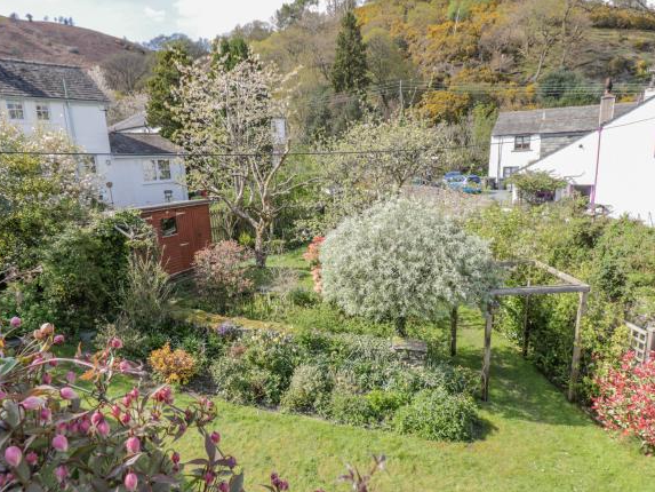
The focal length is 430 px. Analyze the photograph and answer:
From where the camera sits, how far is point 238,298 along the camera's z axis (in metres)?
9.77

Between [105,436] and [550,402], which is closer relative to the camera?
[105,436]

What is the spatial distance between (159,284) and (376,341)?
4.81 m

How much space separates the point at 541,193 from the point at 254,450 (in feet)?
73.5

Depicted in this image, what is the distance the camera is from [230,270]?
32.1ft

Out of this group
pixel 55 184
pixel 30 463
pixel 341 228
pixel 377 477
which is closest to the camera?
pixel 30 463

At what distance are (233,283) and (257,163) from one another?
530cm

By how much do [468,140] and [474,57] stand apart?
14.7 meters

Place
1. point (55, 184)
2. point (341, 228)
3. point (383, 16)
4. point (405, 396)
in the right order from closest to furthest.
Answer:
1. point (405, 396)
2. point (341, 228)
3. point (55, 184)
4. point (383, 16)

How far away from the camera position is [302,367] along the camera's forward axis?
7.03 meters

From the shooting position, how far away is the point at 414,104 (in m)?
38.8

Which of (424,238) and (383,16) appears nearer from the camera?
(424,238)

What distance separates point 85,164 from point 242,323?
13089 millimetres

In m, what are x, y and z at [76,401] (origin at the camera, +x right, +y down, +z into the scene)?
(-0.78, 0.48, 1.28)

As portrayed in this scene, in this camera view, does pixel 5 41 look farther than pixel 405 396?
Yes

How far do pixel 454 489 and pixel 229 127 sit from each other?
11308 millimetres

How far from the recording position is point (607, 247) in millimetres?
9716

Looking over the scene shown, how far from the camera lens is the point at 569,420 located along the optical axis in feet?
22.0

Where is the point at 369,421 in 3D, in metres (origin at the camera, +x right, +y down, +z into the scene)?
(0.63, 2.64, 6.32)

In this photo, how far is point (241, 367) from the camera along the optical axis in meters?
7.23

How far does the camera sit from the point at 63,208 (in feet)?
31.2

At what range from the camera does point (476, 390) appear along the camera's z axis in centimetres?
724

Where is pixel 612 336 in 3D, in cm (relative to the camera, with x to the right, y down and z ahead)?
(454, 146, 689)
